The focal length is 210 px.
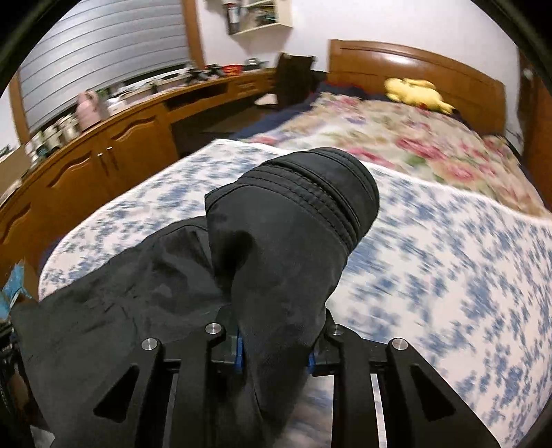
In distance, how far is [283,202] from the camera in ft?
0.332

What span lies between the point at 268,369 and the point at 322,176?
0.098 m

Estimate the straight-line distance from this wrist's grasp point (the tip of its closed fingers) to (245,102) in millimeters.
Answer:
1620

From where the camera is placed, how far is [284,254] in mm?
96

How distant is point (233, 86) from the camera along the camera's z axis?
1188 mm

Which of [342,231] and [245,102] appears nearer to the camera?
[342,231]

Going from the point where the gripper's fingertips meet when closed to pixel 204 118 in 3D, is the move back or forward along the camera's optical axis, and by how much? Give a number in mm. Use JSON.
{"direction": "forward", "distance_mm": 1021}

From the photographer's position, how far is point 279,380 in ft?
0.259

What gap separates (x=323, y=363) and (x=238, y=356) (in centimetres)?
3.2

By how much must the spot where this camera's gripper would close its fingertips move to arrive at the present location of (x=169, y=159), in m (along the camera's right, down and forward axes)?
(-0.554, -0.441, 0.857)

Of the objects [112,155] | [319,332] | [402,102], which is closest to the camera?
[319,332]

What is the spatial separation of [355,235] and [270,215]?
2.11 inches

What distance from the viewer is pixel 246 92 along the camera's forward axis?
1.312 meters

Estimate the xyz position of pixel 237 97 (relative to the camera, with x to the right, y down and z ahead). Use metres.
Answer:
(-0.261, -0.964, 1.260)

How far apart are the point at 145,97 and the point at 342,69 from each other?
1.375m

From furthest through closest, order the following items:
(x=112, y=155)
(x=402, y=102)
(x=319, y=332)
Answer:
(x=402, y=102)
(x=112, y=155)
(x=319, y=332)

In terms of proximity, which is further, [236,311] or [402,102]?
[402,102]

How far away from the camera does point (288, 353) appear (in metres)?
0.081

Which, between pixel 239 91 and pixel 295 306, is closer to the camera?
pixel 295 306

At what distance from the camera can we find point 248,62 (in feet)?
4.847

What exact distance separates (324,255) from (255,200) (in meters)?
0.044

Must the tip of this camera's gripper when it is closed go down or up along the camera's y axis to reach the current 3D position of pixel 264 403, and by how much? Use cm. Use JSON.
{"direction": "down", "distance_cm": 3.8}

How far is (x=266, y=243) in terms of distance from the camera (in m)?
0.096

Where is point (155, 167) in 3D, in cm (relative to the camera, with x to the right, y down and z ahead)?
(-60.2, -34.6, 92.9)

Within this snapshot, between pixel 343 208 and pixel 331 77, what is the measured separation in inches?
65.56

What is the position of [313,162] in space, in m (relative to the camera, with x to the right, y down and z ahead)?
(0.022, -0.041, 0.113)

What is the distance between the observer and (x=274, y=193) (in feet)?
0.338
